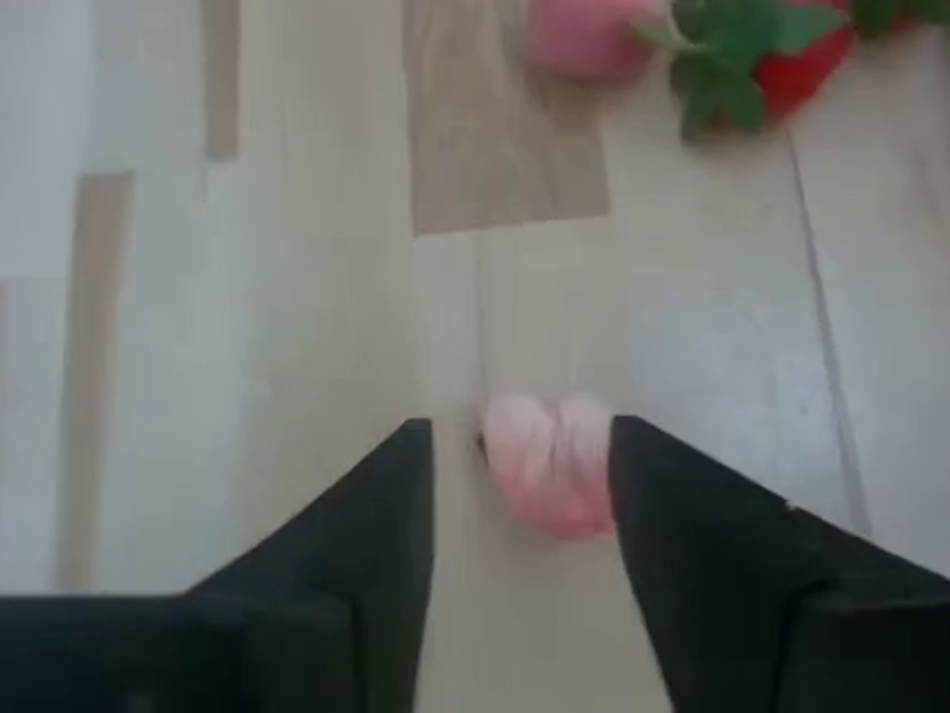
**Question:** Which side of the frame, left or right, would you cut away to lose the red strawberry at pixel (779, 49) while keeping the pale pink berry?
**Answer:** Right.

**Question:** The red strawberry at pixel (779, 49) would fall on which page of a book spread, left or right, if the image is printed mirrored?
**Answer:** Left.

